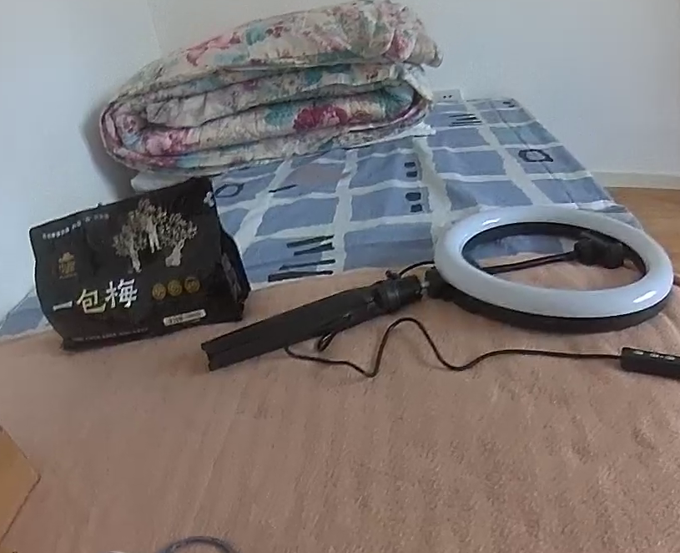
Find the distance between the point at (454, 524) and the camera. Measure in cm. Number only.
27.4
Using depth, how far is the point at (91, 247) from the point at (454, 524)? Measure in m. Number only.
0.458
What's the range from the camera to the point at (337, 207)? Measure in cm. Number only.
80.1
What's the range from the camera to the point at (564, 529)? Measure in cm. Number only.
25.2
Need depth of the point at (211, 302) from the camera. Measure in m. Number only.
0.515
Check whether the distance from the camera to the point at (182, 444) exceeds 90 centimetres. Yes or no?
No.
